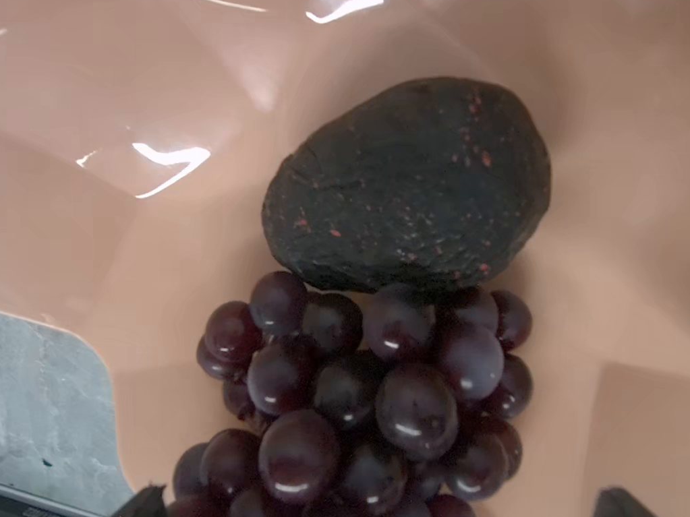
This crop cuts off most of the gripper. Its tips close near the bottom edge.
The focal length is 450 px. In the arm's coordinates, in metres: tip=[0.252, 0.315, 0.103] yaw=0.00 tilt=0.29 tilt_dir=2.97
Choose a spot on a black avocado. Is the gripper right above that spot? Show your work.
Black avocado: at (410, 194)
Spot straight below the gripper: (411, 453)
Gap right in the image ≈ -0.008 m
Gap up in the image ≈ 0.054 m
Image right, in the arm's axes = (cos(yaw), sin(yaw)) = (cos(0.00), sin(0.00)) = (1.000, 0.000)
Image up, in the arm's axes = (-sin(yaw), cos(yaw)) = (0.000, 1.000)
Move = gap right * image right + gap up * image up = -0.008 * (1.000, 0.000) + 0.054 * (0.000, 1.000) = (-0.008, 0.054) m
Goal = tip + move = (0.252, 0.315) + (-0.008, 0.054) = (0.244, 0.369) m
Distance to move = sqrt((-0.008)^2 + 0.054^2) = 0.055 m
Lined up (within 0.02 m)? 0.055 >= 0.02, so no
